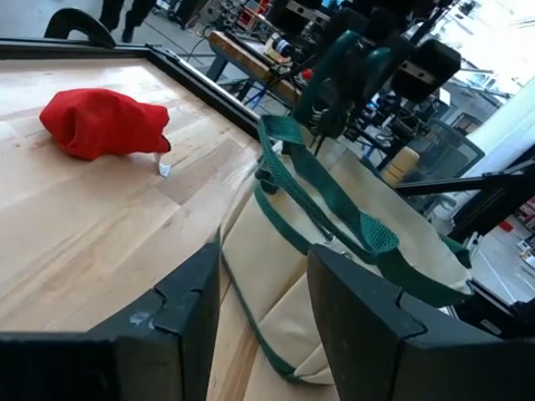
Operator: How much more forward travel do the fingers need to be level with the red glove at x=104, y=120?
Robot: Roughly 26.2cm.
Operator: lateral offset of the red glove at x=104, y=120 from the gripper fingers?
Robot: Approximately 13.6cm to the left.
